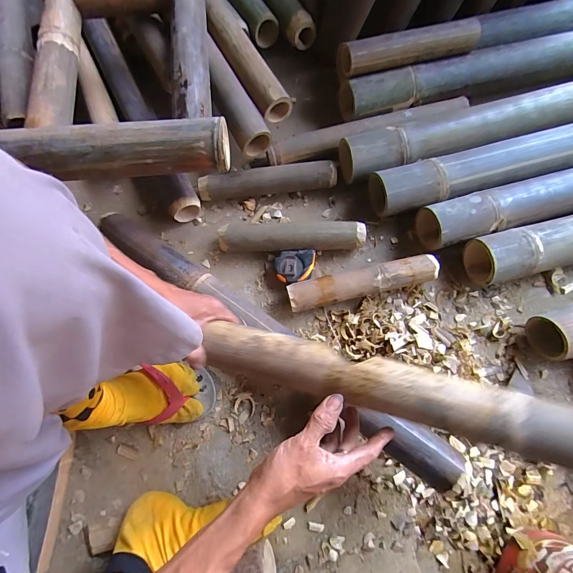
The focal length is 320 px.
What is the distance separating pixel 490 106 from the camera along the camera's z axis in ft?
1.82

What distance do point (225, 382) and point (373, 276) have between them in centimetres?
29.6

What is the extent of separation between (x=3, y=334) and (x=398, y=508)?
1.793 feet

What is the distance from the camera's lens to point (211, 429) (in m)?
0.52

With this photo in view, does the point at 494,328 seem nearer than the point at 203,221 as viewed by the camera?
Yes

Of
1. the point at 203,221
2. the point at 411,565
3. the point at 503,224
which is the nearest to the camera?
the point at 411,565

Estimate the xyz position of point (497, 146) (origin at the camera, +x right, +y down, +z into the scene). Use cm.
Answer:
(35.4, -23.5, 54.4)

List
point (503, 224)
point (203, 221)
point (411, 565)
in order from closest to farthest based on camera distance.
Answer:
point (411, 565), point (503, 224), point (203, 221)

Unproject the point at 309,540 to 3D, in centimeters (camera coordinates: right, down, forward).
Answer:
(3.3, 36.7, 46.9)

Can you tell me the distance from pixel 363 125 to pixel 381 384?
0.47m

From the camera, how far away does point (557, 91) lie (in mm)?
546

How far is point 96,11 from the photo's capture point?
1.945ft

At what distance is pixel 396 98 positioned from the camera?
1.896ft

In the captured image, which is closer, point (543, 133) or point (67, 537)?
point (67, 537)

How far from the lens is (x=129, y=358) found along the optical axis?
287mm

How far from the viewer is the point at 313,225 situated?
546mm

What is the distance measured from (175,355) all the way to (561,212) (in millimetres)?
618

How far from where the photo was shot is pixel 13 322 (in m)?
0.12

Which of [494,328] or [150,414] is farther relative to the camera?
[494,328]

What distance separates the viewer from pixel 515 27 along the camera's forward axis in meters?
0.58

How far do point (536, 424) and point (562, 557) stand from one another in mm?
263

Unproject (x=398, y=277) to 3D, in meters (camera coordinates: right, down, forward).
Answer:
(0.180, -0.014, 0.521)
